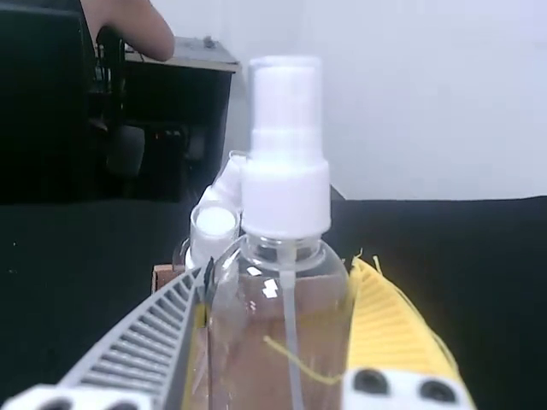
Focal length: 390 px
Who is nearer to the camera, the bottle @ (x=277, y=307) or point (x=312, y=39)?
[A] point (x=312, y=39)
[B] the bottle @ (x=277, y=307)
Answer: [B] the bottle @ (x=277, y=307)
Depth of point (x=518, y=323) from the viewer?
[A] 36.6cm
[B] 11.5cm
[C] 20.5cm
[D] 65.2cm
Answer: [A] 36.6cm
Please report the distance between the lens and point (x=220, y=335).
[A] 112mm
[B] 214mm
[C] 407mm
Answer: [A] 112mm
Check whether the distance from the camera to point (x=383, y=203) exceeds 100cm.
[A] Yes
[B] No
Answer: [B] No
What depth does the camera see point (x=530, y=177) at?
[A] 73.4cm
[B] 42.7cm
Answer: [A] 73.4cm
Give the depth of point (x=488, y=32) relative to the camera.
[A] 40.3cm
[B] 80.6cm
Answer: [B] 80.6cm
